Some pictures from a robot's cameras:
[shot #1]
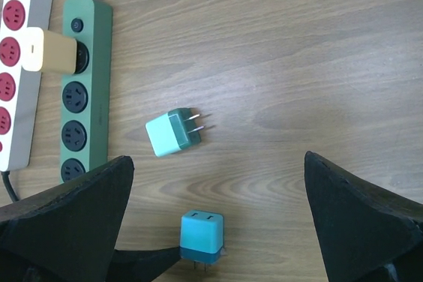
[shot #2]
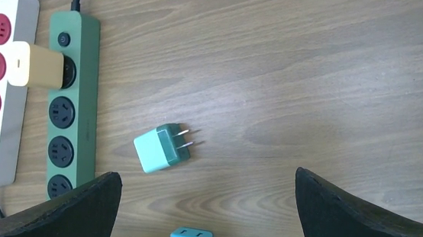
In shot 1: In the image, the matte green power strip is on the left.
